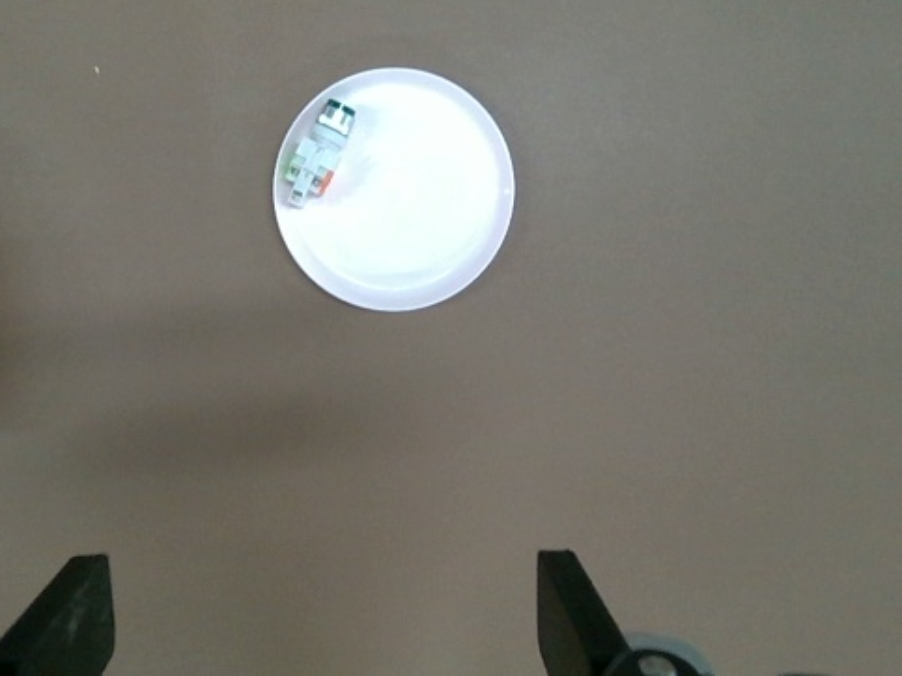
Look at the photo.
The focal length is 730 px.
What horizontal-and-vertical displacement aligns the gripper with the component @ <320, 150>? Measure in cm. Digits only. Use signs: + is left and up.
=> (2.4, 12.9)
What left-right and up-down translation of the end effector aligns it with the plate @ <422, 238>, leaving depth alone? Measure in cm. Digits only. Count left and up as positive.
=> (-5.5, 6.3)
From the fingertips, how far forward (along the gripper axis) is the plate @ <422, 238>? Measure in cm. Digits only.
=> 42.0
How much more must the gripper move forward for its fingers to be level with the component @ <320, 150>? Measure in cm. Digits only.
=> 38.9
